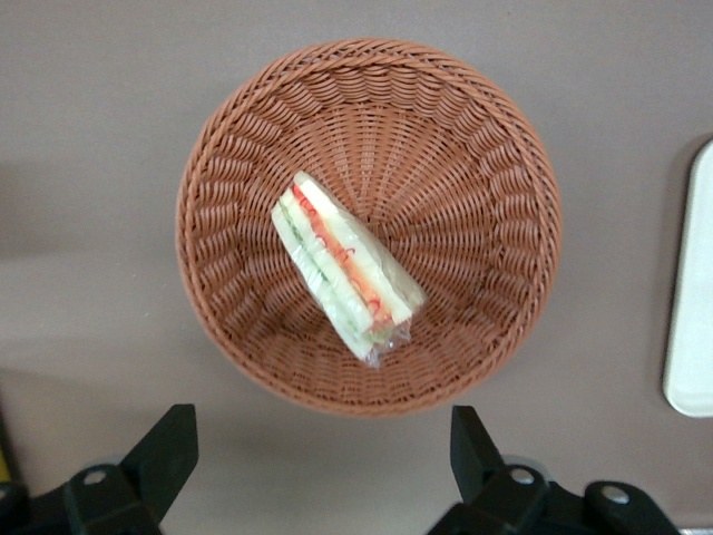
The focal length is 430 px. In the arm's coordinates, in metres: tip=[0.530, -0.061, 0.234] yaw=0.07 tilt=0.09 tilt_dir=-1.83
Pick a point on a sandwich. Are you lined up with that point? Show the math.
Sandwich: pixel (344, 265)
Spot straight below the gripper: (344, 308)
Gap right in the image: about -0.001 m
Gap up in the image: about 0.024 m
Image right, in the arm's axes = (cos(yaw), sin(yaw)) = (cos(0.07), sin(0.07)) = (0.998, 0.070)
Image up, in the arm's axes = (-sin(yaw), cos(yaw)) = (-0.070, 0.998)
Move = gap right * image right + gap up * image up = -0.001 * (0.998, 0.070) + 0.024 * (-0.070, 0.998) = (-0.003, 0.024) m
Goal = tip + move = (0.530, -0.061) + (-0.003, 0.024) = (0.527, -0.037) m
Length of the move = sqrt((-0.003)^2 + 0.024^2) = 0.024 m
Lined up (within 0.02 m)? 0.024 >= 0.02, so no
